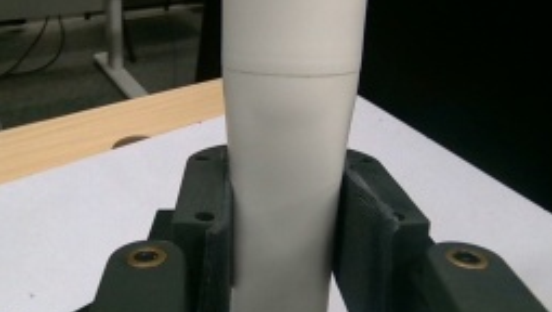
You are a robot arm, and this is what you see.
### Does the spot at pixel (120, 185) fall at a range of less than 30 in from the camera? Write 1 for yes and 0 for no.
1

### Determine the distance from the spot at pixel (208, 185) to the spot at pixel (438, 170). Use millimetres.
390 mm

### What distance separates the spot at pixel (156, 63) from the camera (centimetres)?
187.7 cm

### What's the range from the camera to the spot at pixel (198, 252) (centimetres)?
8.0 cm

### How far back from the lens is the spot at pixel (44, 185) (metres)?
0.336 m

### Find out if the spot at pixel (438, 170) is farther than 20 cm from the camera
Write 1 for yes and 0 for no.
1

